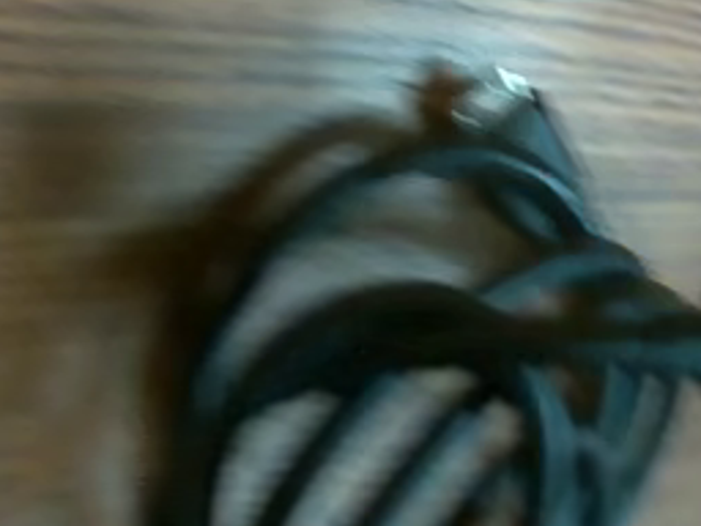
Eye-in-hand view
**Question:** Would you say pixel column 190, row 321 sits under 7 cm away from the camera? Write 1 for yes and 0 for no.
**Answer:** 0

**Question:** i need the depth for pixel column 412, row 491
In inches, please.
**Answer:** Its depth is about 5.7 in.

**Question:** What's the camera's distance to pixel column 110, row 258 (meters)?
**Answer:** Estimated at 0.113 m.

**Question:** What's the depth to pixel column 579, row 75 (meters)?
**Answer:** Somewhere near 0.153 m.

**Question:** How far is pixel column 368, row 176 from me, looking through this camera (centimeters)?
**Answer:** Looks like 12.8 cm.

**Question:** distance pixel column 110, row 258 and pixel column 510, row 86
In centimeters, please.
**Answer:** About 7.0 cm, straight-line.

